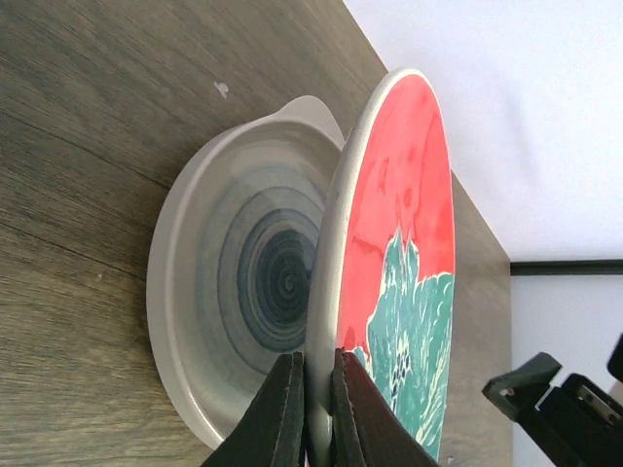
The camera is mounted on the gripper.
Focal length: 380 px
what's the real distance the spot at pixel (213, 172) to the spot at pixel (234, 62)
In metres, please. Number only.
0.077

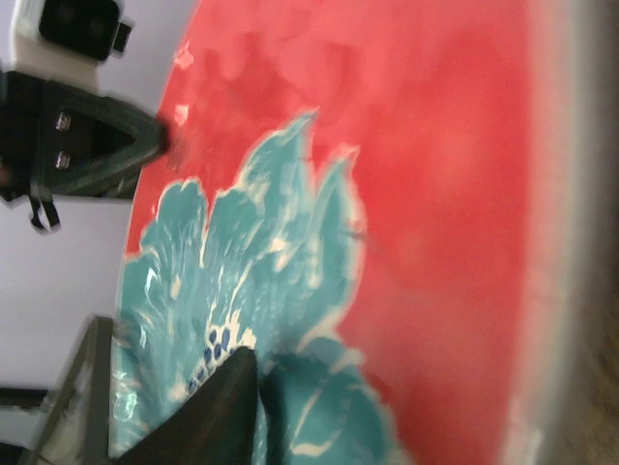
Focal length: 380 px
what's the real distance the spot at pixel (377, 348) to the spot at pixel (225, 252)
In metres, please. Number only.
0.073

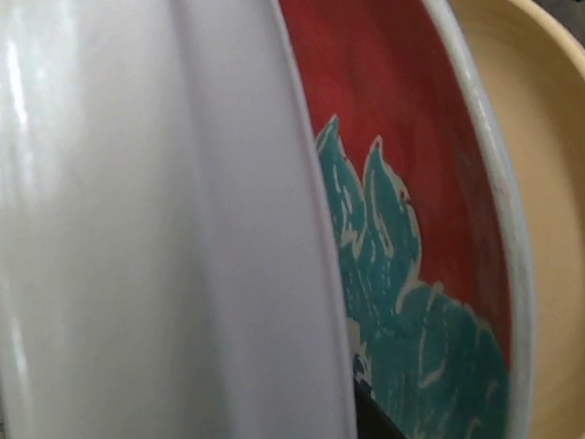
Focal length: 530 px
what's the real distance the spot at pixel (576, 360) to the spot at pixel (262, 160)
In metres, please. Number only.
0.153

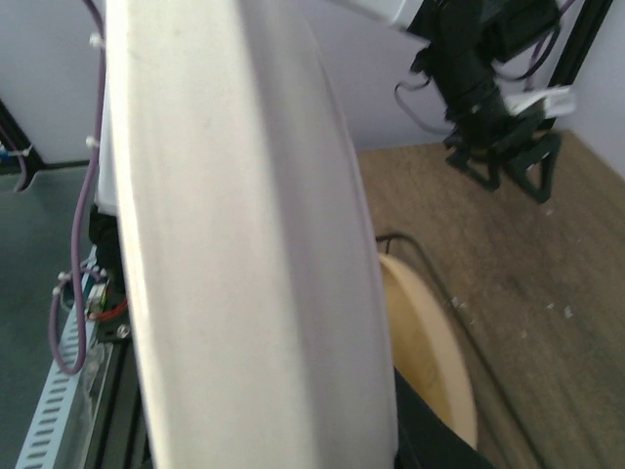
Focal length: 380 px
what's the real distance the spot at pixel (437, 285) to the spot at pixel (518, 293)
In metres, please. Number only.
0.102

